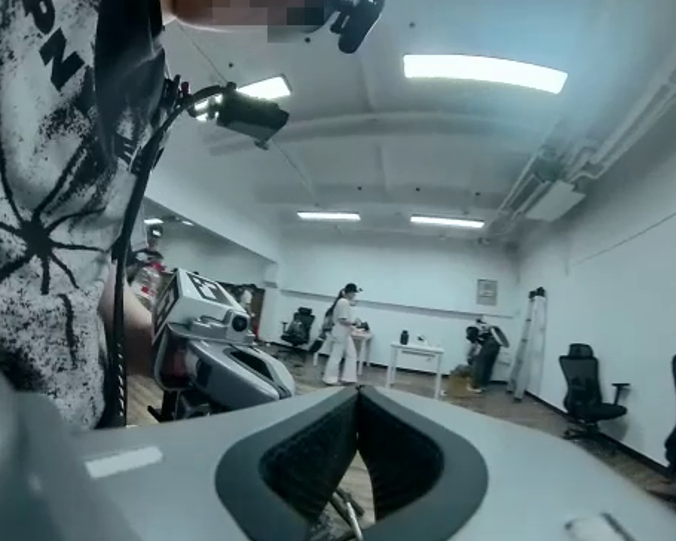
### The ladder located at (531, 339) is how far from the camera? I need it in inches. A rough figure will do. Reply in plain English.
The estimated depth of the ladder located at (531, 339) from the camera is 117 in.

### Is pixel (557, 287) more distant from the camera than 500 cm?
no

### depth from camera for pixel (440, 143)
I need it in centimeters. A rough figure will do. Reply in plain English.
Pixel (440, 143) has a depth from the camera of 263 cm.

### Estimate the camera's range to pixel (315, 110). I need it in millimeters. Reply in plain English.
Pixel (315, 110) sits 2658 mm from the camera.

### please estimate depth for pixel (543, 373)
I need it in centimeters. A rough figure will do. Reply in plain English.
From the viewpoint of this photo, pixel (543, 373) is 270 cm away.

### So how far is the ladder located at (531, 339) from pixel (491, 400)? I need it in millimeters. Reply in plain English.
Going straight from the ladder located at (531, 339) to pixel (491, 400) covers 1293 mm.

